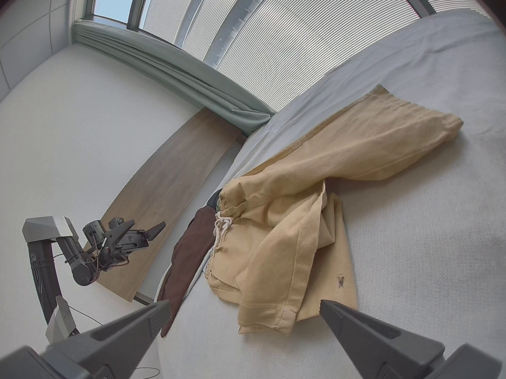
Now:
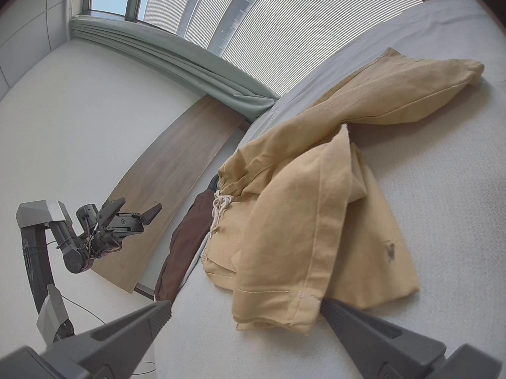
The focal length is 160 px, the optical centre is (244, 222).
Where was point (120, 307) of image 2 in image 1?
[120, 313]
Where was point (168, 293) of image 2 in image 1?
[172, 303]
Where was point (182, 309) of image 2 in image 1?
[188, 319]
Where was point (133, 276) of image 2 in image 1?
[132, 285]
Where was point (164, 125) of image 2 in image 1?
[163, 138]
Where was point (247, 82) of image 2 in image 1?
[245, 97]
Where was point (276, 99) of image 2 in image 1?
[272, 114]
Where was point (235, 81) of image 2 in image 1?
[233, 95]
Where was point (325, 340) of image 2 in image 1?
[303, 339]
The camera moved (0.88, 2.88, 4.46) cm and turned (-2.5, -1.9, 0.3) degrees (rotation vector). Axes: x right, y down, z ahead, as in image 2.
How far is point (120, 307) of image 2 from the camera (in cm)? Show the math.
Same point in image 1: (120, 313)
Lens distortion: too large to triangulate
Estimated depth ≈ 65.8 cm
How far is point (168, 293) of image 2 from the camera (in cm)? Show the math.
Same point in image 1: (172, 303)
Lens distortion: too large to triangulate
Estimated depth ≈ 36.4 cm
